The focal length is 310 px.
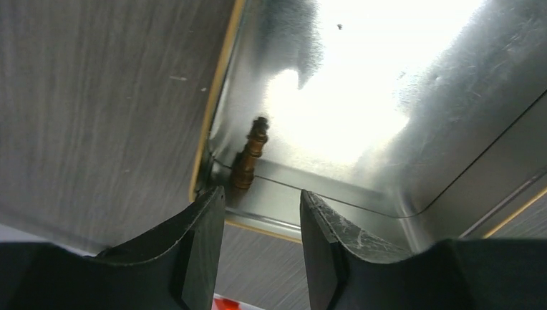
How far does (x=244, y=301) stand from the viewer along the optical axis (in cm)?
37.2

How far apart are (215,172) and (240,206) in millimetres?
36

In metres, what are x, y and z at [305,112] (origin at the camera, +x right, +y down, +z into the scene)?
(0.021, -0.028, 0.209)

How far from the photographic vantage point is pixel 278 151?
0.752 ft

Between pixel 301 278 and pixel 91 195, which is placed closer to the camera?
pixel 91 195

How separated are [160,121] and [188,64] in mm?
51

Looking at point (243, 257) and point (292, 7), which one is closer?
point (292, 7)

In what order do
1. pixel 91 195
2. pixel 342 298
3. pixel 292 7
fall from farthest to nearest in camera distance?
pixel 91 195 → pixel 292 7 → pixel 342 298

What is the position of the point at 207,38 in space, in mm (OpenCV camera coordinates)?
(-39, -69, 183)

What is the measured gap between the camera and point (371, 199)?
25.4 cm

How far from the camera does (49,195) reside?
276 mm

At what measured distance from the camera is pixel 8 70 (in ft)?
0.66

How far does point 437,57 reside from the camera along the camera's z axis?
18.1 centimetres

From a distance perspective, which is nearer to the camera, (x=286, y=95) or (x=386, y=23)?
(x=386, y=23)

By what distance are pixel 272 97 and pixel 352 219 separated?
4.85 inches

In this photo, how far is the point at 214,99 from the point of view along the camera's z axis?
14.9cm

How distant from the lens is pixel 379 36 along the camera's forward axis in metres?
0.18

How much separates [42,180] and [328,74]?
0.26 m

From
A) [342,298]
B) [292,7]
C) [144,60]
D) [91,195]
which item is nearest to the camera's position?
[342,298]

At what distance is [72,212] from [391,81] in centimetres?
30.0

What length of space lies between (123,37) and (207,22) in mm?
54

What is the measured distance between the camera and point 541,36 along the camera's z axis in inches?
6.77

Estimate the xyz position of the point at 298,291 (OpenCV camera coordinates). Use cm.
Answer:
(2.9, 15.4, 35.0)
